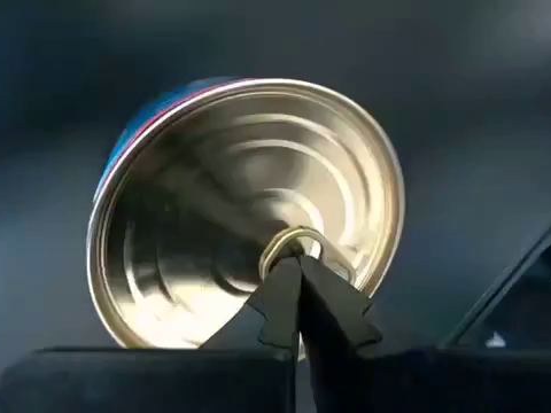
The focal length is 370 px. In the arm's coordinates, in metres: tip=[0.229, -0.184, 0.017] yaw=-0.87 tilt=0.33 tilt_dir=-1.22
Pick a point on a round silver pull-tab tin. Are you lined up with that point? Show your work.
Round silver pull-tab tin: at (253, 156)
Going straight down, the gripper lands at: (278, 242)
Offset right in the picture ≈ -0.007 m
Offset up in the picture ≈ 0.028 m
Picture right, in the arm's axes = (cos(yaw), sin(yaw)) = (cos(-0.87), sin(-0.87)) = (0.645, -0.764)
Picture up, in the arm's axes = (-sin(yaw), cos(yaw)) = (0.764, 0.645)
Move = offset right × picture right + offset up × picture up = -0.007 × (0.645, -0.764) + 0.028 × (0.764, 0.645) = (0.017, 0.023) m
New position = tip + move = (0.229, -0.184) + (0.017, 0.023) = (0.246, -0.161) m
Distance to move = √(0.017² + 0.023²) = 0.029 m
Lined up (within 0.02 m)? 0.029 ≥ 0.02, so no
